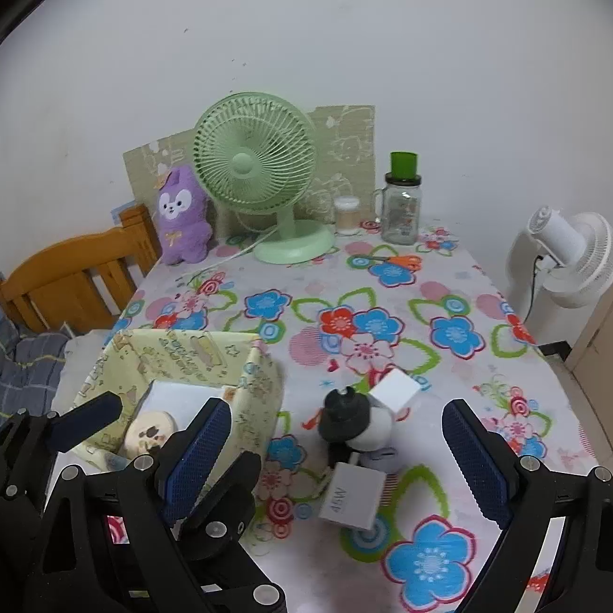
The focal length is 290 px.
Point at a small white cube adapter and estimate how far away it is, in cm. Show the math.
Position in the image: (395, 388)
Edge pixels: (381, 379), (407, 406)
Span in the image = sqrt((407 - 381)**2 + (406 - 379)**2) = 37 px
Actual span ~ 4.0 cm
Depth = focal length * actual span / span in the image = 290 * 4.0 / 37 = 31.4 cm
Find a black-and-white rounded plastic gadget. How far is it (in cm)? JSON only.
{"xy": [357, 419], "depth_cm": 27.0}
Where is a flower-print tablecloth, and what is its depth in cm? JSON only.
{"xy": [432, 330], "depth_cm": 38.8}
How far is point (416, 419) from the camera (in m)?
0.292
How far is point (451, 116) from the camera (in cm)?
50.1
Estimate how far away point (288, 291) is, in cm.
47.8
